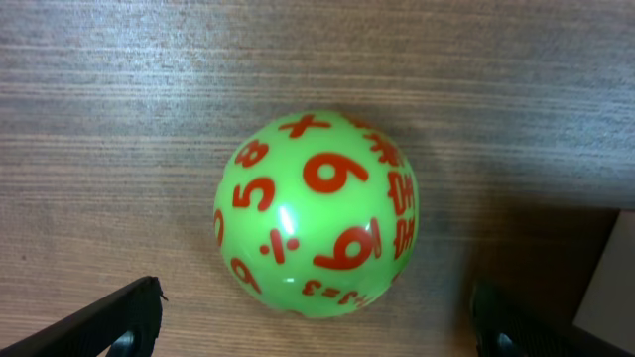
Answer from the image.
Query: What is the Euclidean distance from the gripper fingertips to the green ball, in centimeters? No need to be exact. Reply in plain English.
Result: The Euclidean distance from the gripper fingertips to the green ball is 3 cm.
